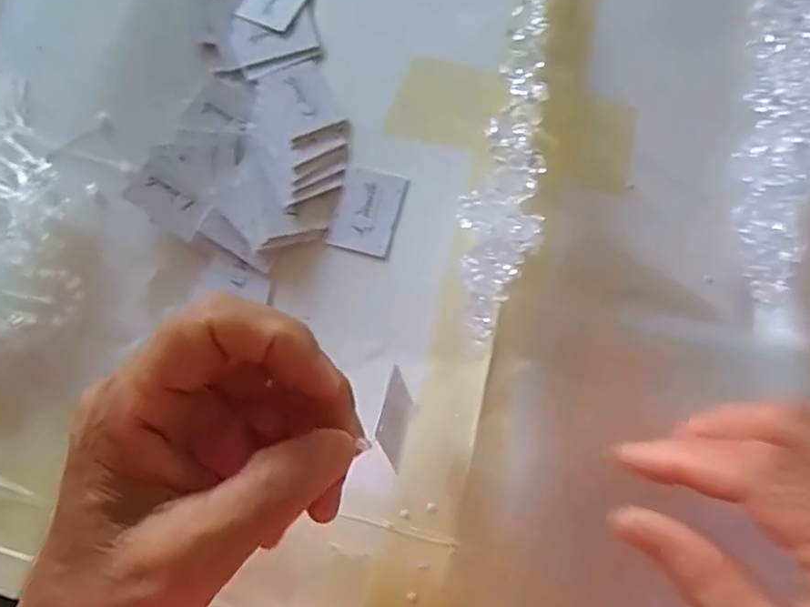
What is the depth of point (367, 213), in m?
0.308
